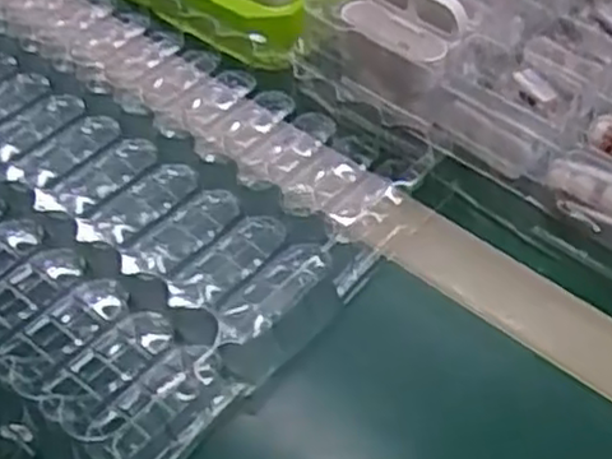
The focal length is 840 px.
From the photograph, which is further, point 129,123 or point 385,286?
point 129,123

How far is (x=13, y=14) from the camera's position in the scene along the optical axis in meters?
0.55

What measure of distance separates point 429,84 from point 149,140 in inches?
6.18

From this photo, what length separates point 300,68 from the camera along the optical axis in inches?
19.36

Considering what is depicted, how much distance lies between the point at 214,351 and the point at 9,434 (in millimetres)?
90

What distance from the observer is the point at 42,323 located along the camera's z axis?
405 millimetres

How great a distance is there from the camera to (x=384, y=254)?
1.377 ft

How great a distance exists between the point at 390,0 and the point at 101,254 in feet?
0.66

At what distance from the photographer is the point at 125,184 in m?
0.46

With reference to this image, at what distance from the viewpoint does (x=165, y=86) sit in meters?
0.51

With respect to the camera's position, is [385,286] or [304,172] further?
[304,172]

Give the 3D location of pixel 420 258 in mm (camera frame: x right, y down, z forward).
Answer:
(58, 15, 422)

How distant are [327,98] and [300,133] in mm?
25

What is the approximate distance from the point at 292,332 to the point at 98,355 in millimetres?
86

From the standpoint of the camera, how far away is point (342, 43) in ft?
1.54

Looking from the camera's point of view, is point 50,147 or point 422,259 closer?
point 422,259

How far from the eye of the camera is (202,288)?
0.41 meters

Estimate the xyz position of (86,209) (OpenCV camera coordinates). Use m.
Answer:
(-0.111, -0.009, 0.458)

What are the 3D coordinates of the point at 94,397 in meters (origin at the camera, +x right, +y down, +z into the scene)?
(-0.089, 0.072, 0.374)

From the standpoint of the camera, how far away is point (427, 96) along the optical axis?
0.46 m

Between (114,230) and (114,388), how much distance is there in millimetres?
97
